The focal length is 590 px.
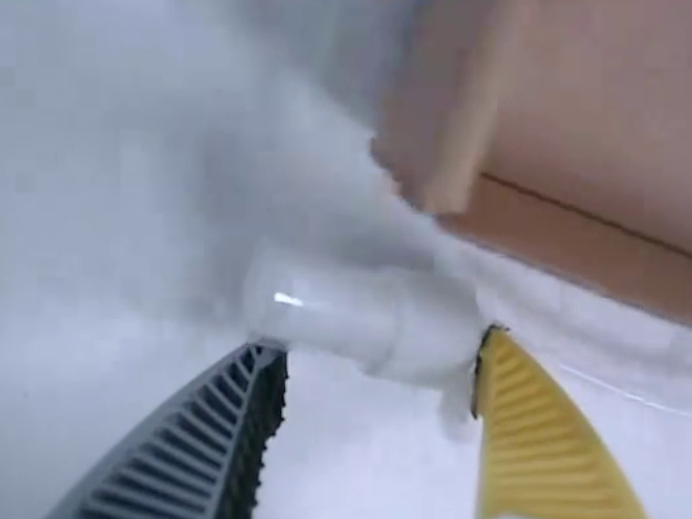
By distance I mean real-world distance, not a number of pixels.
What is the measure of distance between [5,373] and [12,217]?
3.9 cm

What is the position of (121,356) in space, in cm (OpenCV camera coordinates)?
(-5.1, 2.2, 13.4)

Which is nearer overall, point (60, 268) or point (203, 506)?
point (203, 506)

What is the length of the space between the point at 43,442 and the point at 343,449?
0.073 meters

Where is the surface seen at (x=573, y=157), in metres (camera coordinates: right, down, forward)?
(0.045, -0.020, 0.119)

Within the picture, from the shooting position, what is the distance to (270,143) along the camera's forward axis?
11.9 centimetres

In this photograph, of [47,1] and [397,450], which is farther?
[397,450]

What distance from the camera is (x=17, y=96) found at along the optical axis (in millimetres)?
112

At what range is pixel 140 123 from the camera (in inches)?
4.54

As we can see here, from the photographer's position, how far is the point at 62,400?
0.138 meters

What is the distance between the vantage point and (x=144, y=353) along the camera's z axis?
0.134 m

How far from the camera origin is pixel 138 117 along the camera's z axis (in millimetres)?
115

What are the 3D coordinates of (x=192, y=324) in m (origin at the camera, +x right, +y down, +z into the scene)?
(-0.034, 0.015, 0.133)

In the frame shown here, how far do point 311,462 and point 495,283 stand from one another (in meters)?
0.064

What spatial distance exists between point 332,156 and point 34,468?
0.353 feet

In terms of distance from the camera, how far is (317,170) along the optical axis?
122 millimetres

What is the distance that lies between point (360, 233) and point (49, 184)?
0.065 m

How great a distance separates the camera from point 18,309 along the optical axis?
0.129m

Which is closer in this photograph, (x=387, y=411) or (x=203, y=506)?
(x=203, y=506)

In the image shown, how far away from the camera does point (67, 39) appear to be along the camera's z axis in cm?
10.9

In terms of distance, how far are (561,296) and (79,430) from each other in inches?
4.59
